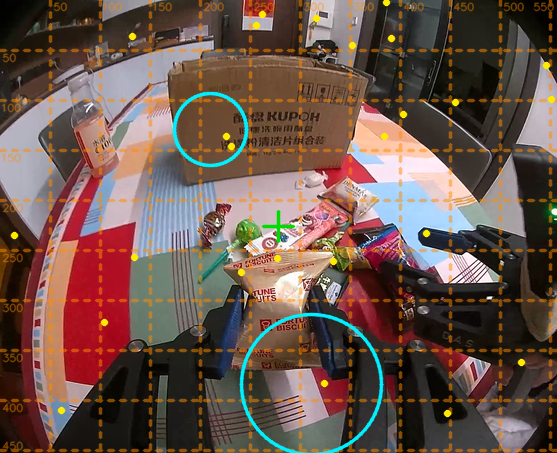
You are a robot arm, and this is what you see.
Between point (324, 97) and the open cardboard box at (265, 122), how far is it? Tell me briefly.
I'd say 7.6 centimetres.
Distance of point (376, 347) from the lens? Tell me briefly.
Approximately 6.3 centimetres.
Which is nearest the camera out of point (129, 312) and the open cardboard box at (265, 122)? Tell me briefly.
It looks like point (129, 312) is nearer.
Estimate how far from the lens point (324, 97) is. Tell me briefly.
About 20.6 centimetres.
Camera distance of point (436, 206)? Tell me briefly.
I'd estimate 29.0 centimetres.
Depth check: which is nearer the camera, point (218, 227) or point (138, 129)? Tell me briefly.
The nearer one is point (218, 227).
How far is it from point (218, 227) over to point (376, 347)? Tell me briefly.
Around 18.2 centimetres.
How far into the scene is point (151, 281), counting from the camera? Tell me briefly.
It's roughly 18.1 centimetres from the lens.
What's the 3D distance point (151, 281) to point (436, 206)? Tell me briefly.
Around 42.3 centimetres.
